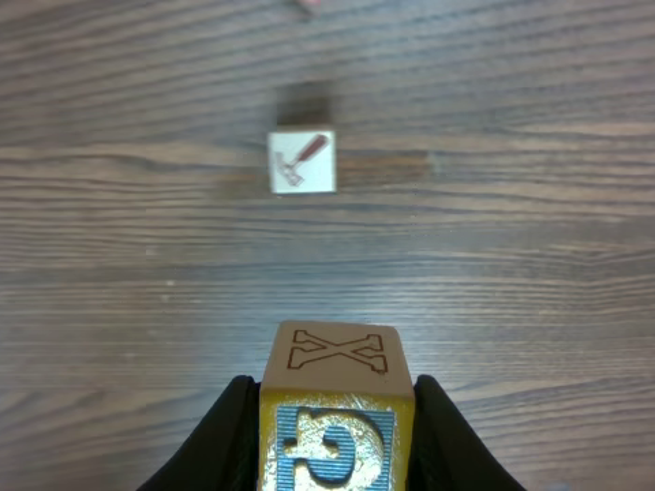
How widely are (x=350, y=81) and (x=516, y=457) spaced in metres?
0.279

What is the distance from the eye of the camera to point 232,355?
0.941 feet

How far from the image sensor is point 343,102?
0.231m

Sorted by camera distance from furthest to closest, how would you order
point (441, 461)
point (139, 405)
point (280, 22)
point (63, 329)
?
point (139, 405) > point (63, 329) > point (280, 22) > point (441, 461)

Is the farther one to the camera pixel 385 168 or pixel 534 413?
pixel 534 413

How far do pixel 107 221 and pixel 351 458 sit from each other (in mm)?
224

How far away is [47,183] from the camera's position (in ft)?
0.812

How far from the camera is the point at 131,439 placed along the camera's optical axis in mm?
313

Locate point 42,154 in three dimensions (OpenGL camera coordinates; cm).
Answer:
(-15.8, 5.0, -24.2)

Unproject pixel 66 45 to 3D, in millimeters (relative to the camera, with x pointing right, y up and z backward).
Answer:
(-133, 102, -222)

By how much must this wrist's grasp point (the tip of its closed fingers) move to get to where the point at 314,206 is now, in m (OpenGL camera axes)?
(-0.005, 0.056, -0.156)

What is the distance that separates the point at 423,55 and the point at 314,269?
5.14 inches

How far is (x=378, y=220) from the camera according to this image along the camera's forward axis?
25.4 cm

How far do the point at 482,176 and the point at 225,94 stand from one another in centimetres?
14.5

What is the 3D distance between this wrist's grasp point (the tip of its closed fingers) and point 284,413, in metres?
0.015

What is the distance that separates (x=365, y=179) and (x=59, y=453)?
29.6 centimetres

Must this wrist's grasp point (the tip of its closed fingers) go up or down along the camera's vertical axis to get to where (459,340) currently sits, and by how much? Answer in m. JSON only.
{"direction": "down", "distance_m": 0.026}

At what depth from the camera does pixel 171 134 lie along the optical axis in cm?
23.8

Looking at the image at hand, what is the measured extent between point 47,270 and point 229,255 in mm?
114

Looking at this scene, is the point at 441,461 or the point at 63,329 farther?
the point at 63,329

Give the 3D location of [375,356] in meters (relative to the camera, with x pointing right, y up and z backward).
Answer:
(0.010, -0.024, -0.094)

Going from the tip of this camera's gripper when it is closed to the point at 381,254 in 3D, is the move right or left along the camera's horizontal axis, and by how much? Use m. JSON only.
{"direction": "right", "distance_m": 0.034}

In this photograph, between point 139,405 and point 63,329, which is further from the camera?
point 139,405

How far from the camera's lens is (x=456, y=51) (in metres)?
0.222

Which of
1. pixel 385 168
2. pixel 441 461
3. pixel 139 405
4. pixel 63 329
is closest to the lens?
pixel 441 461

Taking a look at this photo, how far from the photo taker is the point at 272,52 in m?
0.223

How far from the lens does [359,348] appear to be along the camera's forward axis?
0.318 feet
